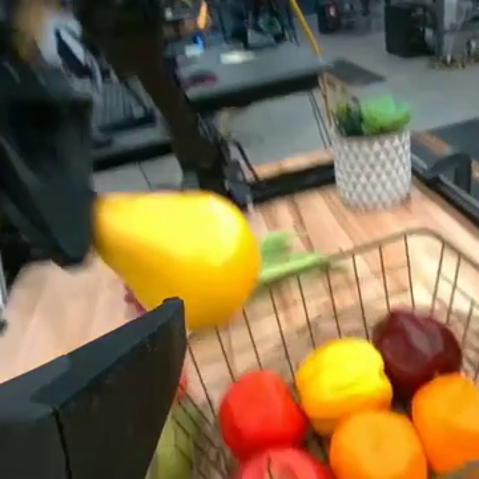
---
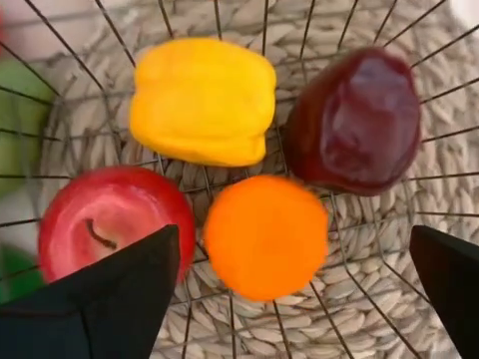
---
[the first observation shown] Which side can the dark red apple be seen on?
right
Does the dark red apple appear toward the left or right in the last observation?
right
